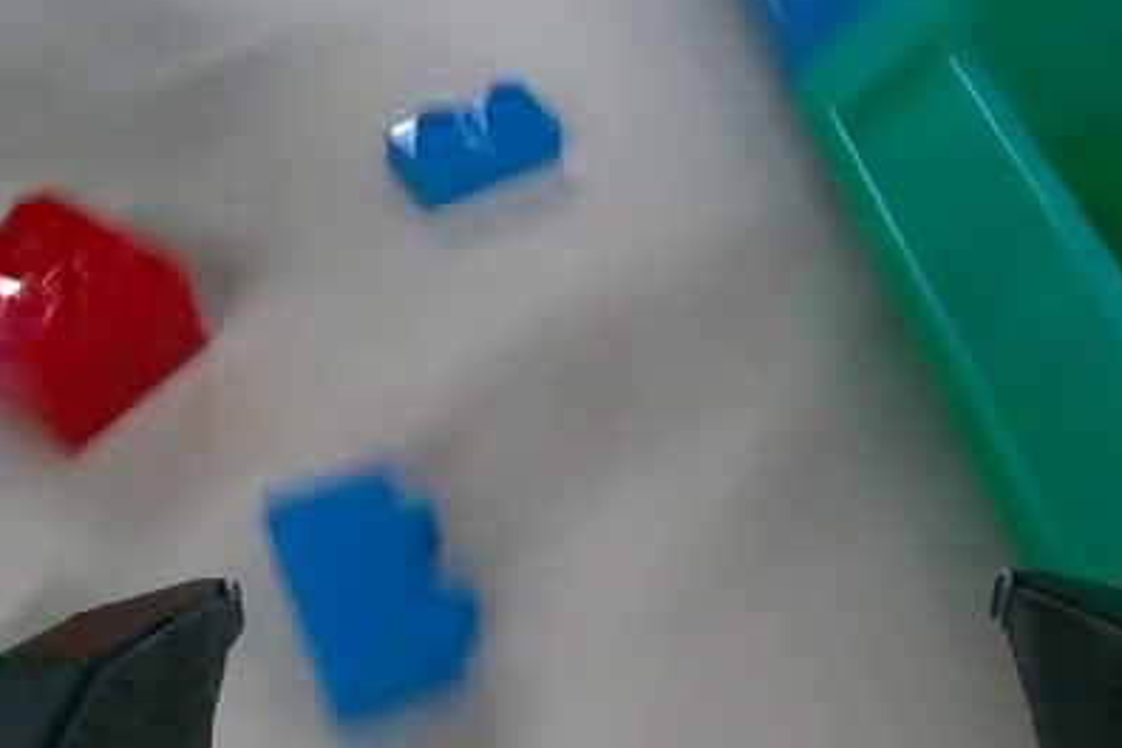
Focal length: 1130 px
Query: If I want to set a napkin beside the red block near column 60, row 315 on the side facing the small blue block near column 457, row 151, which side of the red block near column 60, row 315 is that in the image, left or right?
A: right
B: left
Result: A
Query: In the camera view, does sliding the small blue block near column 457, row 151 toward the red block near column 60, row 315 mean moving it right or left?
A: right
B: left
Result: B
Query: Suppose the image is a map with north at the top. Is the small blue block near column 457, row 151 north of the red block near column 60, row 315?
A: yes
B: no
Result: A
